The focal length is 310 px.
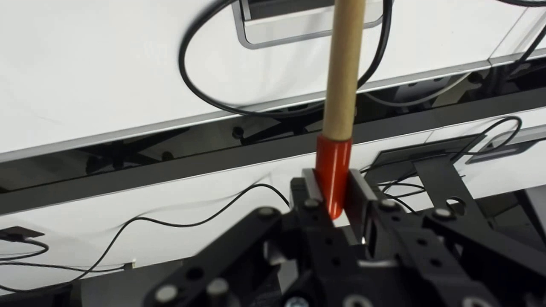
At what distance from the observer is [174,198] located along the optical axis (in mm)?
649

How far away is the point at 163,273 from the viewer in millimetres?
1441

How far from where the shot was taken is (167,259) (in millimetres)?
1152

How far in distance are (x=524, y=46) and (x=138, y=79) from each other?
0.498 meters

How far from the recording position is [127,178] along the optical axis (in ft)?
1.885

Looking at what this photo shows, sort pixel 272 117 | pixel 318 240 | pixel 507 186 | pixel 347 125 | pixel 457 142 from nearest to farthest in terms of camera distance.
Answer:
1. pixel 318 240
2. pixel 347 125
3. pixel 272 117
4. pixel 457 142
5. pixel 507 186

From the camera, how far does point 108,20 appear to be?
0.283 meters

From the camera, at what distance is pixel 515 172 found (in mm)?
991

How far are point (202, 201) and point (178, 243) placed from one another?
14.08 inches

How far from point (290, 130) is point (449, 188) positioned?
35.3 centimetres

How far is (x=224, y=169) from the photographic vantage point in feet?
1.873

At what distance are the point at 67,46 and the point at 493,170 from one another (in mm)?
1063

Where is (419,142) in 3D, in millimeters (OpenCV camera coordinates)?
(296, -22, 631)

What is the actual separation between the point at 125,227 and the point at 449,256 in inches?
30.64

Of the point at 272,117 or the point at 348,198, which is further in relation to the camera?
the point at 272,117

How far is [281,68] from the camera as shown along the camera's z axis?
379mm

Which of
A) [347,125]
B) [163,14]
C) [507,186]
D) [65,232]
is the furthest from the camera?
[507,186]

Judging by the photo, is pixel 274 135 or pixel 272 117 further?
pixel 274 135

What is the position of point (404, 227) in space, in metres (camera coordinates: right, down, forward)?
(0.046, 0.026, 0.108)

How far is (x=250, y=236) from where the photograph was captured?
0.105 meters

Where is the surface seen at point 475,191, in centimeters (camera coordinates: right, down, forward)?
(71.2, 13.3, 110.1)

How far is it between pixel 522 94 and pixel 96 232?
951 millimetres
